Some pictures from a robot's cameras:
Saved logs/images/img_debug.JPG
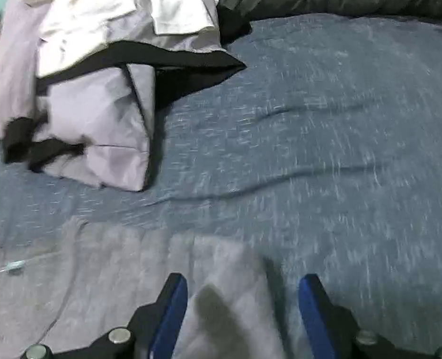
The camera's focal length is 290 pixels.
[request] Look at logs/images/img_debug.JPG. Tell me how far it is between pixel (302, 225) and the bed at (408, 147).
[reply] 13.1 centimetres.
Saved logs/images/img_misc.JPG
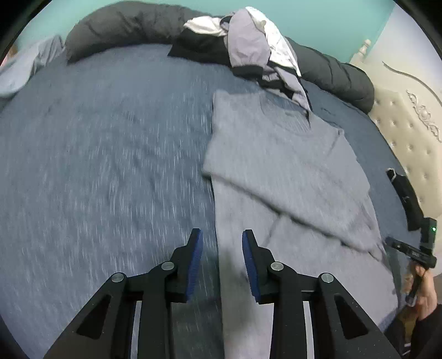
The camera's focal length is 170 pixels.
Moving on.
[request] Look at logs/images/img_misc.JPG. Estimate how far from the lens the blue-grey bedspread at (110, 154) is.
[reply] 21.0 centimetres.
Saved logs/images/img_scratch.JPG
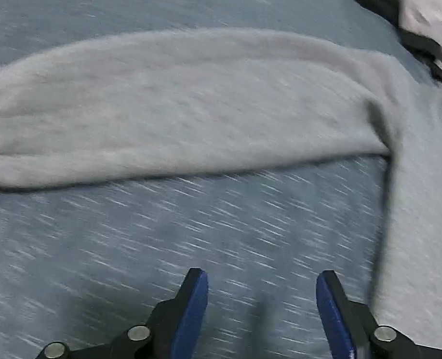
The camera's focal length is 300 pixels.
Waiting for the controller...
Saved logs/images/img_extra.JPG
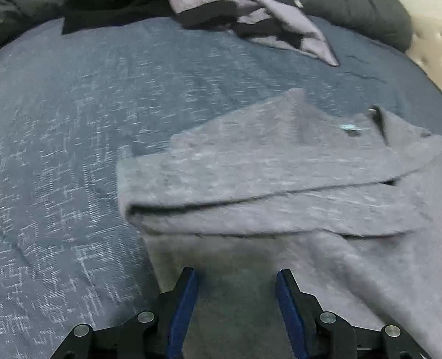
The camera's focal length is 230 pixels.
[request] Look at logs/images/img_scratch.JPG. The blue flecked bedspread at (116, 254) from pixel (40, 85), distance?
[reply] 14.1 centimetres.
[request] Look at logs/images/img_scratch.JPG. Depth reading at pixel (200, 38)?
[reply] 25.0 centimetres.
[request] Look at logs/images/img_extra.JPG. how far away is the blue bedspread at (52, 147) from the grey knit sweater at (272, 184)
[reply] 17.9 centimetres.
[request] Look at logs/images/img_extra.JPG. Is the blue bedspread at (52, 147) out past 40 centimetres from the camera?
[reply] No.
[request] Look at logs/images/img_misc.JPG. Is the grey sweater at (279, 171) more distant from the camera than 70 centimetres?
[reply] No.
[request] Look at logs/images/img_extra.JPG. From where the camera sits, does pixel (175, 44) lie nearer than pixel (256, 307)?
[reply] No.
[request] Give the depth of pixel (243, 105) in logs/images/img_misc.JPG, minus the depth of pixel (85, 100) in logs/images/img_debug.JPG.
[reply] 6.9 centimetres.
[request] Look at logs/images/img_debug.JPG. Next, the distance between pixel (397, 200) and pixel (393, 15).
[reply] 42.1 centimetres.
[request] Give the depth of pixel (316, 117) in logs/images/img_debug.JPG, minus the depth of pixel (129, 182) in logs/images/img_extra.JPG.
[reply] 14.1 centimetres.
